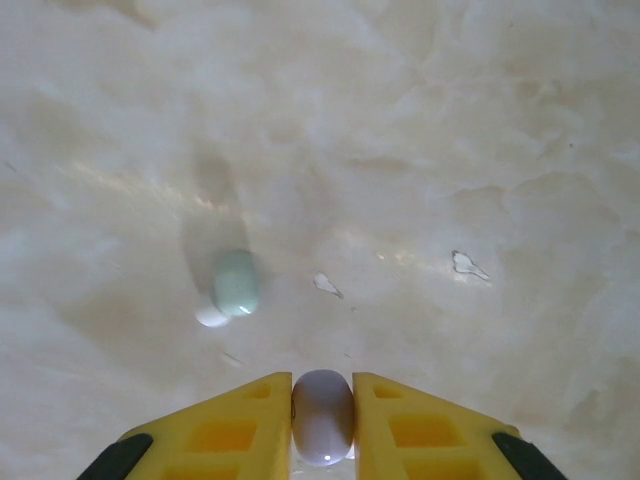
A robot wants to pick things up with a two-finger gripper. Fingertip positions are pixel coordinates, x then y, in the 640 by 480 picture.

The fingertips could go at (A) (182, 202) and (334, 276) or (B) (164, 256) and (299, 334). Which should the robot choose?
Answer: B

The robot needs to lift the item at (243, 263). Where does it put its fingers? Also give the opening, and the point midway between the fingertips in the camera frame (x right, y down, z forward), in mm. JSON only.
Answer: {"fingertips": [[185, 263], [284, 319]], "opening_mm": 39, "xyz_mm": [-29, 17, 137]}

